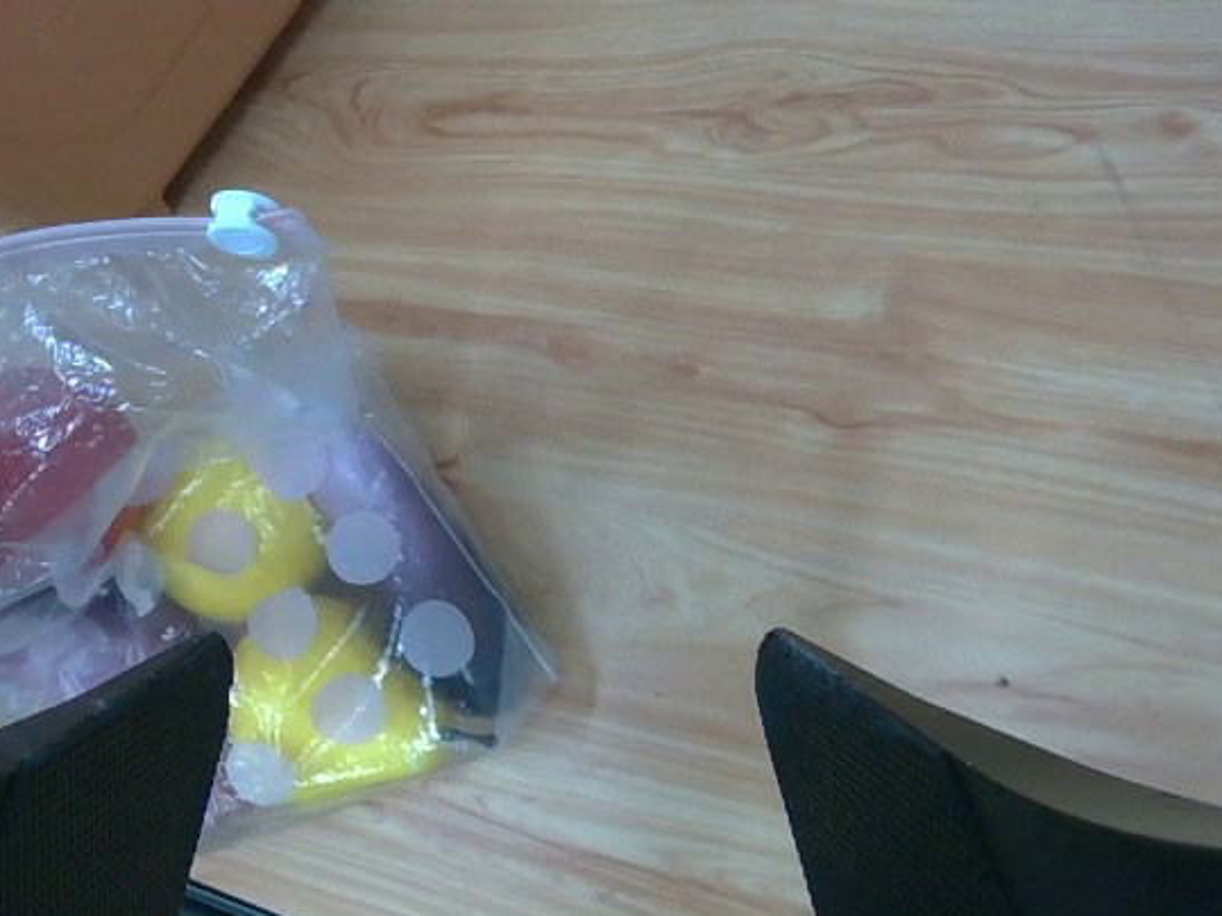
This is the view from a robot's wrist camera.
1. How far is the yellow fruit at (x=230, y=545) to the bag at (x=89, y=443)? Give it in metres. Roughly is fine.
They're about 0.06 metres apart.
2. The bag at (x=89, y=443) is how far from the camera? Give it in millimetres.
Depth: 283 millimetres.
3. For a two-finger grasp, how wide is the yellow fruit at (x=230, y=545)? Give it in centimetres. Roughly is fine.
About 5 centimetres across.
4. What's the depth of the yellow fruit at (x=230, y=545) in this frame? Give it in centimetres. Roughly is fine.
The camera is 31 centimetres from the yellow fruit at (x=230, y=545).
